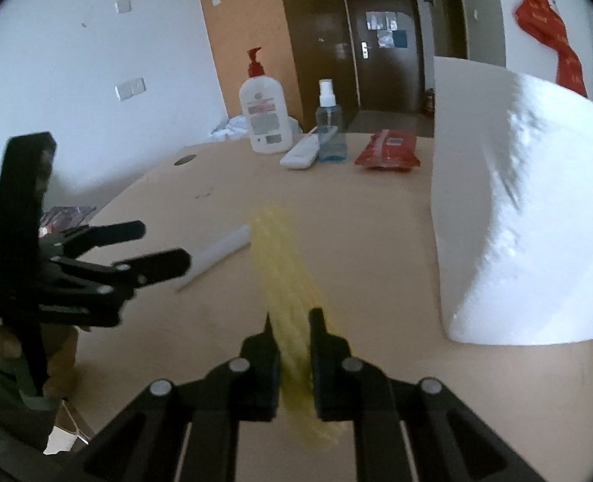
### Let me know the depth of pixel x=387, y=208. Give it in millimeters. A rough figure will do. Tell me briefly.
It's about 273 mm away.

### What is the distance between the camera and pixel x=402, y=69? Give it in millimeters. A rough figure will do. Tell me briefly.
2922 mm.

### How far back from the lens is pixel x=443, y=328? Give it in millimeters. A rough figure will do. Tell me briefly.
Somewhere near 150 mm.

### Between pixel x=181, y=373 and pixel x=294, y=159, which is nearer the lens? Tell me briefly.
It's pixel x=181, y=373.

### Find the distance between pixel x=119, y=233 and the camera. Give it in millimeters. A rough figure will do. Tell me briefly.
Estimated at 201 mm.

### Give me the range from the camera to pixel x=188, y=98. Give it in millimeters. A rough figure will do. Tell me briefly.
The depth is 1356 mm.

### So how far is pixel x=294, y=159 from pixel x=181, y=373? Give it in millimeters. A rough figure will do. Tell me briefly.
Just about 316 mm.

